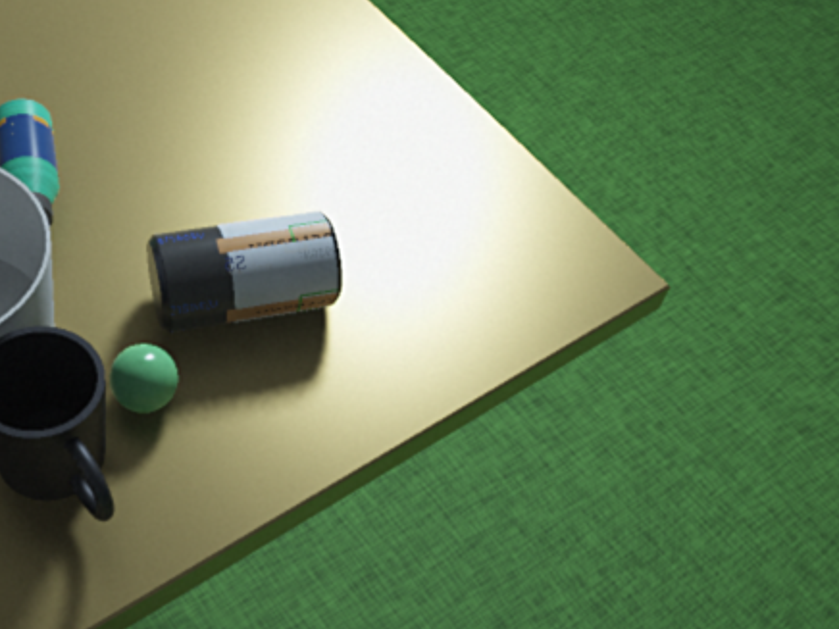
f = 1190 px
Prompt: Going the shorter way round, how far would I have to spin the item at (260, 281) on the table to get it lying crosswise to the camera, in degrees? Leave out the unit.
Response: 18

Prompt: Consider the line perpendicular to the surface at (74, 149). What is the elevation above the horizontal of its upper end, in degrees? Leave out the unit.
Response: 90

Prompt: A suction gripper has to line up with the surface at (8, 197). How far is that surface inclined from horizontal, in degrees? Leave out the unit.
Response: 86

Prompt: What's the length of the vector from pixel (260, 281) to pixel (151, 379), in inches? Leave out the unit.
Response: 3.8

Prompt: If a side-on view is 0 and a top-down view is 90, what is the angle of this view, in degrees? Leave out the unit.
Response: 52

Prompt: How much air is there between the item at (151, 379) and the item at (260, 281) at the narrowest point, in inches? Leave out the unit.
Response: 0.7

